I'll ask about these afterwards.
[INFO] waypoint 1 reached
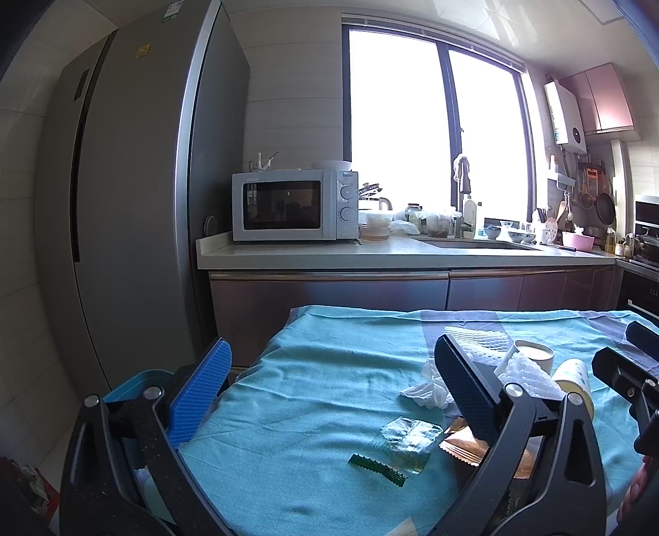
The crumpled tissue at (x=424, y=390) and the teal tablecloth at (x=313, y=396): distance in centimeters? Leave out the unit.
11.0

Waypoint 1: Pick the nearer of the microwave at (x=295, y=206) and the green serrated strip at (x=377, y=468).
green serrated strip

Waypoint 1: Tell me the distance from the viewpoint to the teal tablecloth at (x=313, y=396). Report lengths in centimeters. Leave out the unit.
23.1

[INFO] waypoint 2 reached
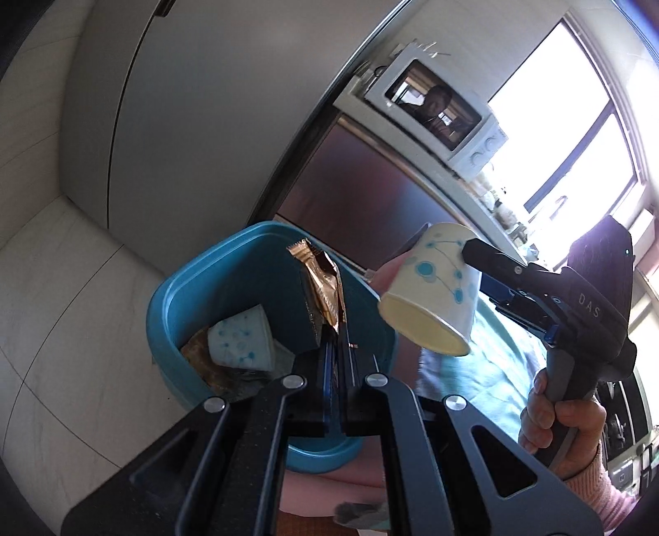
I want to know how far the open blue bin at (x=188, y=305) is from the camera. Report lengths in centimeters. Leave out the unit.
19.7

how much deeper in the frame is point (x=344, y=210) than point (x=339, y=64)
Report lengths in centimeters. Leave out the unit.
28.5

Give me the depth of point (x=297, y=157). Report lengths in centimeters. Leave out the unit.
55.2

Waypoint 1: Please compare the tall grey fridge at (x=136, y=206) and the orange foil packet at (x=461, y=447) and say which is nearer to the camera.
orange foil packet

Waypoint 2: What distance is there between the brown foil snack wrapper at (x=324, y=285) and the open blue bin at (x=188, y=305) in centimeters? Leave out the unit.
14.9

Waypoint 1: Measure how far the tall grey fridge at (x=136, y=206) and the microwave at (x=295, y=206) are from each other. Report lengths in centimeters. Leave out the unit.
50.4

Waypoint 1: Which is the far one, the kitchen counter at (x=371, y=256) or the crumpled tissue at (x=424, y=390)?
kitchen counter

